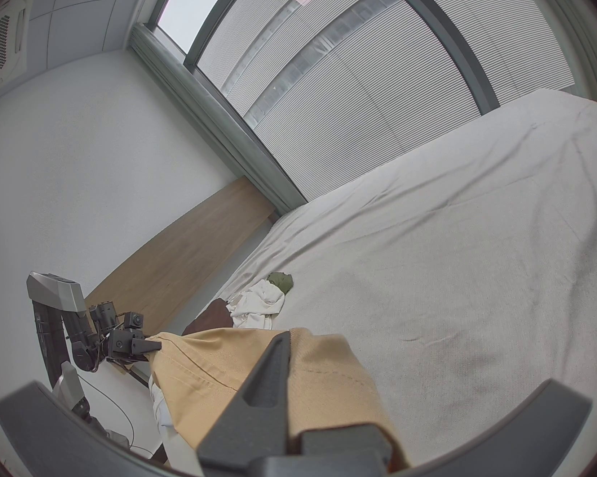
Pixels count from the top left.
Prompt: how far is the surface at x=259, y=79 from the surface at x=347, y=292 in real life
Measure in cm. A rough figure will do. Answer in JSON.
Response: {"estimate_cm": 147}

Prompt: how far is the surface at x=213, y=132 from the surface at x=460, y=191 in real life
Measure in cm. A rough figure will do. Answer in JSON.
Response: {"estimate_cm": 154}

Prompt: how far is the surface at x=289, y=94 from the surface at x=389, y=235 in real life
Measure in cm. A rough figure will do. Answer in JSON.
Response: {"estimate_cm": 117}

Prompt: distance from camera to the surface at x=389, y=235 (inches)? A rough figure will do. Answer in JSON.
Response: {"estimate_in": 17}

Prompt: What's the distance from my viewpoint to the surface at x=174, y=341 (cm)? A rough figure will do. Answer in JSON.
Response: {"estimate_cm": 22}

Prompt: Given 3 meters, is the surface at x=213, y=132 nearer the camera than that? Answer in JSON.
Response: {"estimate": true}

